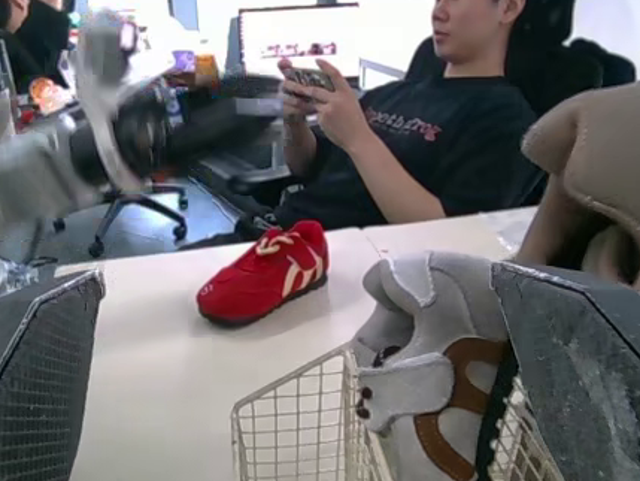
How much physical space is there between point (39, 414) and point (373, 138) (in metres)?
0.973

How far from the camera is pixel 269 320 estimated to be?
0.591 m

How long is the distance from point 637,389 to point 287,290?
522 mm

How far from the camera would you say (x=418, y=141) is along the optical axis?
3.394 ft

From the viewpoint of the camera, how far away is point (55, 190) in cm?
38.9

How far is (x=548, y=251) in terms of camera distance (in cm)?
24.0

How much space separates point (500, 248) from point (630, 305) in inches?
27.18

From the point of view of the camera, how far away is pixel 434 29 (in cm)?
110.6

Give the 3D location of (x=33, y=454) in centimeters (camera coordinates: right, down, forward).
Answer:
(-3.5, 2.6, 6.7)

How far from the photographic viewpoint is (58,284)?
8.2 cm

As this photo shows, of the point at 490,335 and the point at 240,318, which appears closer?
the point at 490,335

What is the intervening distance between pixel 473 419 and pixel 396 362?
0.134ft

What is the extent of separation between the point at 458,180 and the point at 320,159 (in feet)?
1.474

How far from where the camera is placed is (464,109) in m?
1.012

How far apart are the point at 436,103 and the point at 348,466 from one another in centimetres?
82.2

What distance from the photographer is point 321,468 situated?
1.334 ft

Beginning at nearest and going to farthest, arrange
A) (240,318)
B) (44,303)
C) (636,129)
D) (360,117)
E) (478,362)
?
(44,303), (636,129), (478,362), (240,318), (360,117)

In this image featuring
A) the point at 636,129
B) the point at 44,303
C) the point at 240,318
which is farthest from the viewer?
the point at 240,318

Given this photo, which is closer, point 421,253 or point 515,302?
point 515,302

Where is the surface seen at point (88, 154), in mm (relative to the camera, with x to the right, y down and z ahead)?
(-155, -58, 378)

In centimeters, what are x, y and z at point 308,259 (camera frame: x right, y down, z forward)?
(-1.4, 1.9, 60.2)

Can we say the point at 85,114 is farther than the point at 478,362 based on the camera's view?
Yes

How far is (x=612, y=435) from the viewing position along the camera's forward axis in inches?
2.85
